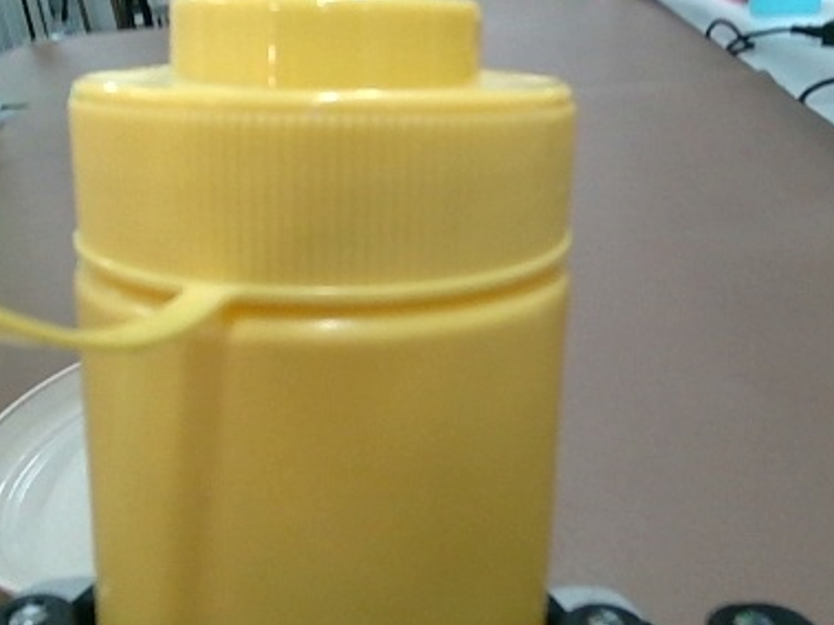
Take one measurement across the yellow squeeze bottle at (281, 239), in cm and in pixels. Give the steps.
Physical size ≈ 4.9 cm
Edge pixels: (78, 239), (566, 239)
Apparent size = 566 - 78 = 488 px
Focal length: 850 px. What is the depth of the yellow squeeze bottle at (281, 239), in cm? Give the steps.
Distance = focal length * physical size / apparent size = 850 * 4.9 / 488 = 8.5 cm
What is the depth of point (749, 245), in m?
0.553
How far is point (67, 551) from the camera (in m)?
0.342
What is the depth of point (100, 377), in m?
0.089
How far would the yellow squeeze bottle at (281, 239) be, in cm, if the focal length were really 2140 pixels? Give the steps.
Distance = focal length * physical size / apparent size = 2140 * 4.9 / 488 = 21.5 cm
